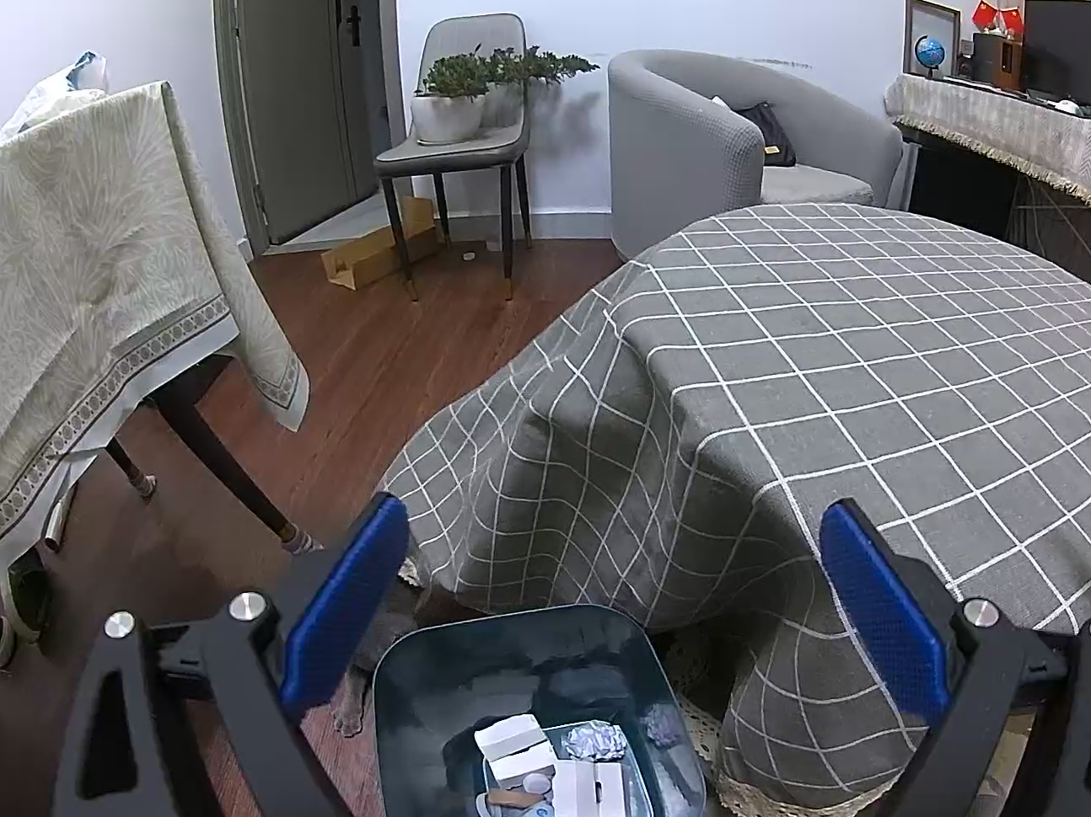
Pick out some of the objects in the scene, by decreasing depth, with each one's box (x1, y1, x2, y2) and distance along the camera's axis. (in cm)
1. cardboard box: [321, 197, 438, 291], 148.8 cm
2. blue globe: [915, 36, 946, 70], 128.3 cm
3. gray chair: [375, 13, 532, 302], 124.4 cm
4. potted green plant: [411, 48, 492, 144], 124.0 cm
5. gray chair: [608, 51, 902, 259], 102.2 cm
6. crumpled white paper: [562, 722, 627, 761], 47.4 cm
7. white paper box: [475, 714, 546, 763], 44.0 cm
8. white paper box: [489, 740, 556, 789], 41.7 cm

